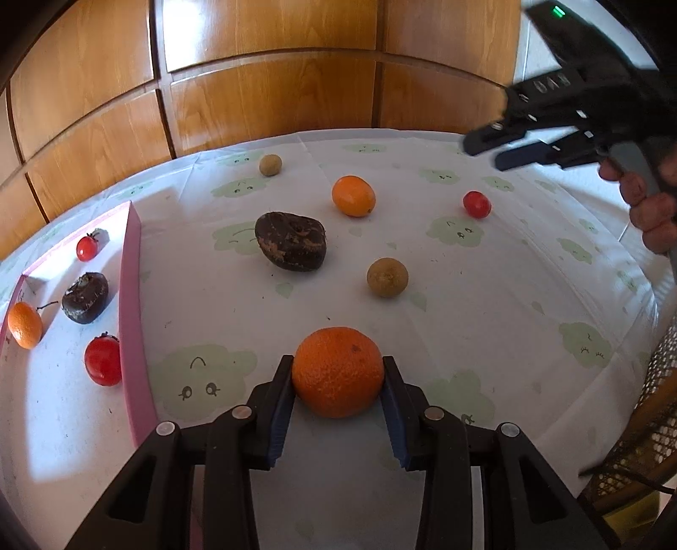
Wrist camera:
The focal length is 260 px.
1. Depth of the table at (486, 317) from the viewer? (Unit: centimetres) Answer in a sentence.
The table at (486, 317) is at a depth of 14.9 centimetres.
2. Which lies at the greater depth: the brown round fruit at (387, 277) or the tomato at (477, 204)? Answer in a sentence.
Between the brown round fruit at (387, 277) and the tomato at (477, 204), the greater distance from the camera belongs to the tomato.
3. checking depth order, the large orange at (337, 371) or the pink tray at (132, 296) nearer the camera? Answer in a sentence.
Of the large orange at (337, 371) and the pink tray at (132, 296), the lower depth value goes to the large orange.
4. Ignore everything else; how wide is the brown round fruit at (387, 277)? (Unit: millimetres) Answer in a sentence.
The brown round fruit at (387, 277) is approximately 25 millimetres in width.
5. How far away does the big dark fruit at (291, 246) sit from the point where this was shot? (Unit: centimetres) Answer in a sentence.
The distance from the camera to the big dark fruit at (291, 246) is 15.0 centimetres.
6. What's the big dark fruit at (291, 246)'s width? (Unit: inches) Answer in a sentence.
To fit around the big dark fruit at (291, 246), the fingers should spread 1.8 inches.
